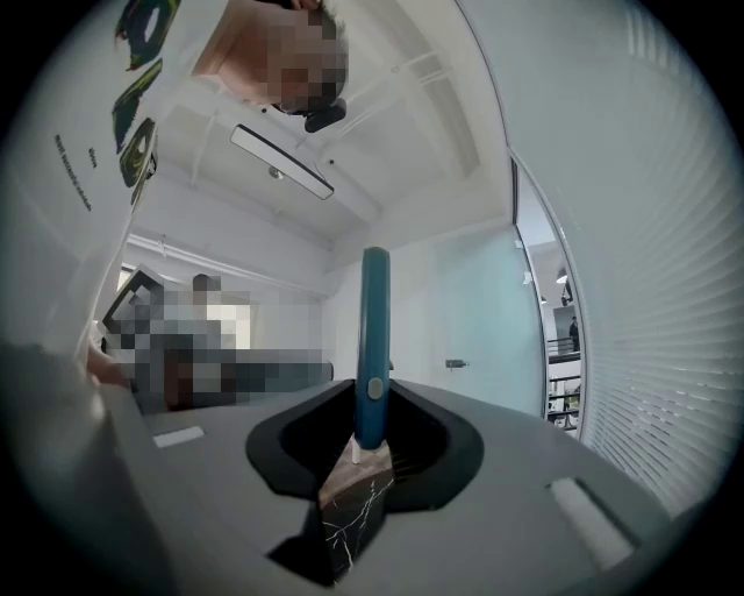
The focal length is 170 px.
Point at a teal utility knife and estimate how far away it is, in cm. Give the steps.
Pixel: (373, 349)
Opposite edges: (358, 355), (389, 356)
Size in the image = √((389 − 358)² + (356 − 355)²) = 31 px
True size ≈ 1.6 cm
Depth = focal length × true size ÷ size in the image = 170 × 1.6 ÷ 31 = 8.8 cm
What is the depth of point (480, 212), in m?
1.804
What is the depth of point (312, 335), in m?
3.058
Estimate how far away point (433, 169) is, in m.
2.158
